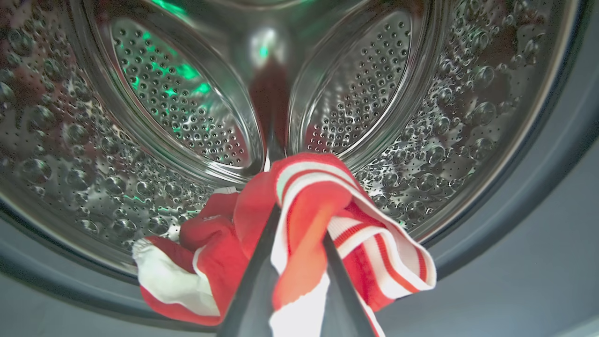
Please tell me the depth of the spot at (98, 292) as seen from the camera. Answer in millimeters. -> ~144 millimeters.
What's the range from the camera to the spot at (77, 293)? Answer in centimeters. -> ~13.6 centimeters.
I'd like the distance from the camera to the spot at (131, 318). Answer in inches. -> ~5.7 inches.
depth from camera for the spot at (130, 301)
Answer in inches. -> ~5.9 inches.
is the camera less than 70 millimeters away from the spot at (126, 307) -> No.
